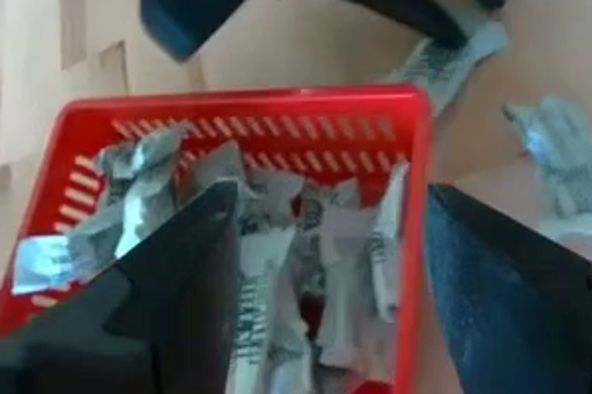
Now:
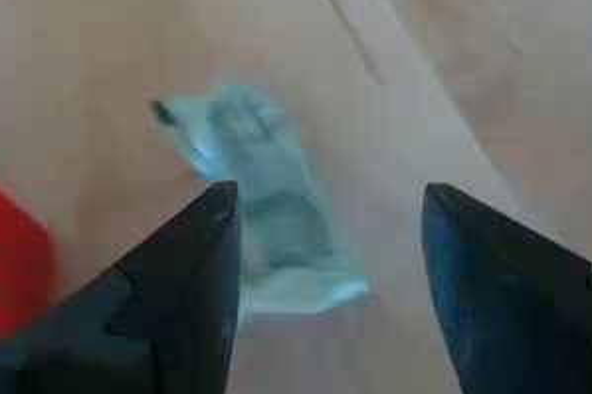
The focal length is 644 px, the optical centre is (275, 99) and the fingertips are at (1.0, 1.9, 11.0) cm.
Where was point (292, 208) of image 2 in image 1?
[591, 177]
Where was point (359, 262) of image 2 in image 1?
out of view
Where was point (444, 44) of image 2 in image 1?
out of view
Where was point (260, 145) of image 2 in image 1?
[570, 138]
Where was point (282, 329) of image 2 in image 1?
[591, 245]
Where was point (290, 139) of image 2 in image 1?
[591, 136]
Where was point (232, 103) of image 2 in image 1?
[553, 112]
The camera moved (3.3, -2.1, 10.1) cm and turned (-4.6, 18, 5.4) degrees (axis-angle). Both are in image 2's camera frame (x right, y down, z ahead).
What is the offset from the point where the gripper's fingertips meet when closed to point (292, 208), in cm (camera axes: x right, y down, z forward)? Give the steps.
Same point in image 1: (591, 177)
Lens distortion: small
Without the rotation = (591, 177) rotated by (4.6, -18, -5.4) degrees = (369, 102)
Shift in y = 102 - 208 = -106 px
Pixels from centre = 102 - 99 = 3 px
Depth = (focal length * move down - pixels from centre * move ahead) / shift = (644 * (-2.1) - 3 * 10.1) / (-106) = (-1352.4 - 30.3) / (-106) = -1382.7 / (-106) = 13.0 cm
Right of the camera = (x - centre x) * depth / focal length = (292 - 275) * 13.0 / 644 = 0.3 cm
Down from the camera = (y - centre y) * depth / focal length = (208 - 99) * 13.0 / 644 = 2.2 cm
Offset = (right, down, depth) - fingertips = (0.3, 2.2, 13.0) - (1.0, 1.9, 11.0) = (-0.7, 0.3, 2.0) cm
Between the fingers? no
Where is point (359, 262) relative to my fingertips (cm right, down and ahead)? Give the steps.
Same point in image 1: out of view, so can't triangulate
Estimated depth ~ 13.7 cm
Right of the camera = (x - centre x) * depth / focal length = (359 - 275) * 13.7 / 644 = 1.8 cm
Down from the camera = (y - centre y) * depth / focal length = (262 - 99) * 13.7 / 644 = 3.5 cm
Offset = (right, down, depth) - fingertips = (1.8, 3.5, 13.7) - (1.0, 1.9, 11.0) = (0.8, 1.6, 2.7) cm
Between the fingers? no
